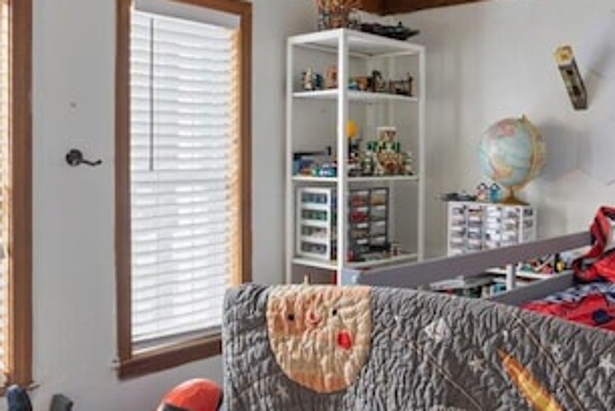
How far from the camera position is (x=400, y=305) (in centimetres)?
87

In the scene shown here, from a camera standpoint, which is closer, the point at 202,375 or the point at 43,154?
the point at 43,154

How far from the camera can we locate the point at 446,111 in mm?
3388

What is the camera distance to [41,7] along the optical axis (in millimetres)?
2310

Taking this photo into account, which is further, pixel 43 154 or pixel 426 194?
pixel 426 194

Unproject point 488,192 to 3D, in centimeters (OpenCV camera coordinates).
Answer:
(89, -7, 307)

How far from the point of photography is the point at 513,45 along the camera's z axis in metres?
3.09

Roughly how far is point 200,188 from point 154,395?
87cm

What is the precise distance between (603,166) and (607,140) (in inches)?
4.7

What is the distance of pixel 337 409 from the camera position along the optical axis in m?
0.94

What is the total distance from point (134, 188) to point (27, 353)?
2.30 ft

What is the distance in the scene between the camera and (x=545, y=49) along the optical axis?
298 cm

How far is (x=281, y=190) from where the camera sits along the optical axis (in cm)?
318

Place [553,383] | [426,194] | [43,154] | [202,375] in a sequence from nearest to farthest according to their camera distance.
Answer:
[553,383], [43,154], [202,375], [426,194]

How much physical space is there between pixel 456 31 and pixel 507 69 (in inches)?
14.6

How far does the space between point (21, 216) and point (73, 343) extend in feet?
1.67

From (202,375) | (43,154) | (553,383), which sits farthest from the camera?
(202,375)

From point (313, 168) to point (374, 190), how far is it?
1.18 ft

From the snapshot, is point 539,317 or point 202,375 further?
point 202,375

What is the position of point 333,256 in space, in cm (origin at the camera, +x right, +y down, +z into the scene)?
(13, 24, 307)

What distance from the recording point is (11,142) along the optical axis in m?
2.26

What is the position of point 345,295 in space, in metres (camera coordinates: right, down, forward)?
(0.06, 0.13, 0.93)

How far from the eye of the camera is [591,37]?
2810mm
